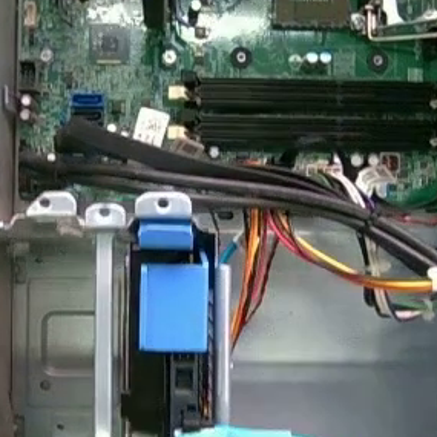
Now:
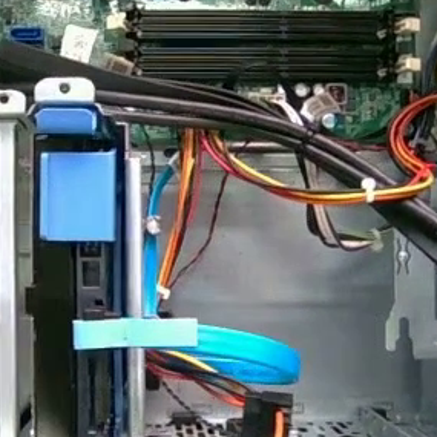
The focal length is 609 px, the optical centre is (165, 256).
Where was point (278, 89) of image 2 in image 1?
[334, 159]
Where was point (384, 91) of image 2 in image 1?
[435, 159]
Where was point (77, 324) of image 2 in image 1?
[178, 436]
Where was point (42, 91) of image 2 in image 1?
[142, 206]
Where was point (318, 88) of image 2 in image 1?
[372, 157]
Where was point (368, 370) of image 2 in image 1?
[413, 429]
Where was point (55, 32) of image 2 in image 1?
[115, 97]
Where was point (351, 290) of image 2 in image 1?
[398, 351]
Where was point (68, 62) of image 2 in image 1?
[142, 146]
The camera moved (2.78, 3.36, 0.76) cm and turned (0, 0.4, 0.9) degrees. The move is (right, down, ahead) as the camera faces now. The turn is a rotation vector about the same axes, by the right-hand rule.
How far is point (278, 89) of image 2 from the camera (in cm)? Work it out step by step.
In image 1: (334, 159)
Lens distortion: small
With the camera's turn undone = (334, 159) rotated by (0, -0.4, -0.9) degrees = (328, 157)
Shift in y = 157 - 89 = 68 px
Pixels from centre = 157 - 256 = -99 px
Depth = (focal length * move down - pixels from centre * move ahead) / shift = (609 * 3.36 - (-99) * 0.76) / 68 = (2046.24 - (-75.24)) / 68 = 2121.48 / 68 = 31.2 cm
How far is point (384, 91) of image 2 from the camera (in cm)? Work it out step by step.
In image 1: (435, 159)
Lens distortion: small
With the camera's turn undone = (435, 159) rotated by (0, -0.4, -0.9) degrees = (428, 155)
Shift in y = 155 - 91 = 64 px
Pixels from centre = 155 - 256 = -101 px
Depth = (focal length * move down - pixels from centre * move ahead) / shift = (609 * 3.36 - (-101) * 0.76) / 64 = (2046.24 - (-76.76)) / 64 = 2123 / 64 = 33.2 cm
